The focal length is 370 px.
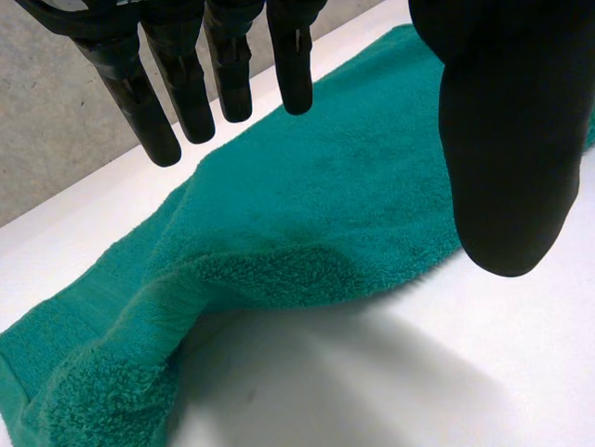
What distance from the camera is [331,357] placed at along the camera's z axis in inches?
6.61

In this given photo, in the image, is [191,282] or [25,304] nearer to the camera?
[191,282]

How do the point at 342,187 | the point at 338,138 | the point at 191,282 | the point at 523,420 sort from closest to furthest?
the point at 523,420 < the point at 191,282 < the point at 342,187 < the point at 338,138

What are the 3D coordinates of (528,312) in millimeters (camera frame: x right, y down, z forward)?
(97, 36, 153)

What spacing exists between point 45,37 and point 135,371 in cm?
59.4

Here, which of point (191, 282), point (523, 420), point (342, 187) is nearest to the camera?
point (523, 420)

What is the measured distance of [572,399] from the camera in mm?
125

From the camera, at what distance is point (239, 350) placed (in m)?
0.189

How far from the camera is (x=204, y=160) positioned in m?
0.390

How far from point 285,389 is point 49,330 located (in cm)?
21.0

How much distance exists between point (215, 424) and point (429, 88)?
335 mm

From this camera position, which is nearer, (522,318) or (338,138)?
(522,318)

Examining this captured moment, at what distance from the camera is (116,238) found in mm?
373

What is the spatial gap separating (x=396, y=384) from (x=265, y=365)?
0.063 meters

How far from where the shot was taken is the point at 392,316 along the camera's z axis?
17.2 centimetres

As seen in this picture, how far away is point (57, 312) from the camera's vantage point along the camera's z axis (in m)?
0.285

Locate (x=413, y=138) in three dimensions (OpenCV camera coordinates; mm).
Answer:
(90, -69, 286)

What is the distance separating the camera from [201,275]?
0.156 m

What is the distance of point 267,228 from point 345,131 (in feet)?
0.463

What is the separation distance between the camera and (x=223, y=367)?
0.184 m

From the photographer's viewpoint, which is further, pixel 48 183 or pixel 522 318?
pixel 48 183

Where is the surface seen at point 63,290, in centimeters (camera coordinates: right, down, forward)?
(-19.8, 5.3, 30.5)

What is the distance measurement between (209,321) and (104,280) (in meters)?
0.139
